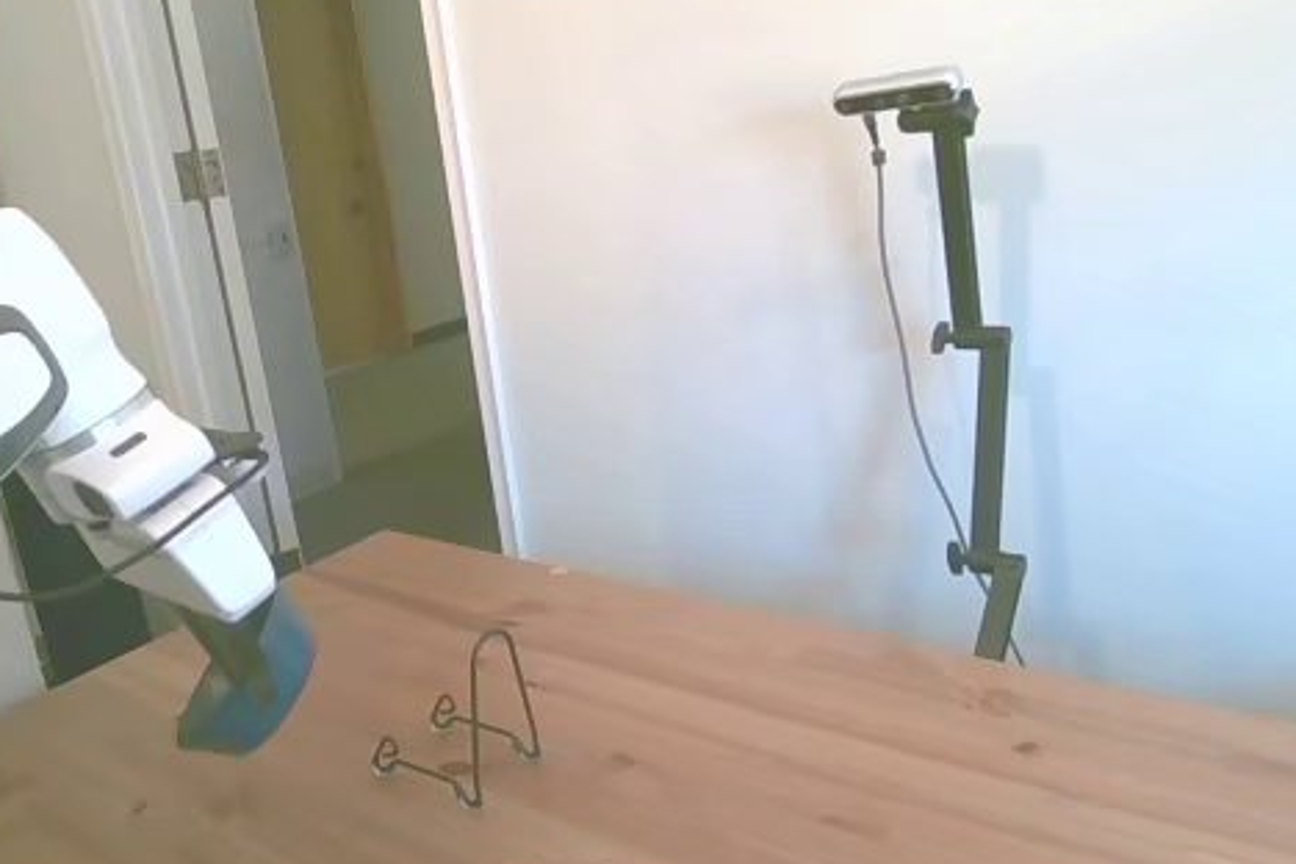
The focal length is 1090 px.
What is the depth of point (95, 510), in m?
0.599
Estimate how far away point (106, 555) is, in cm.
71.3
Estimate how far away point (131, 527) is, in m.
0.595
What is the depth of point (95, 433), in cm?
60.6
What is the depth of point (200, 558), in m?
0.591
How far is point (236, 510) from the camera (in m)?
0.606
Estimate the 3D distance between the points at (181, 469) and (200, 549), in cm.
4.5
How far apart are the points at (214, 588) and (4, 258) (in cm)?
20.7
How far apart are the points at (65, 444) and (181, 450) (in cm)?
6.9
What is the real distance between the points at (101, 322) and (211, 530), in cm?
13.8
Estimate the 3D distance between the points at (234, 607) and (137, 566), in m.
0.109
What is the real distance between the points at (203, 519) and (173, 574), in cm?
5.5
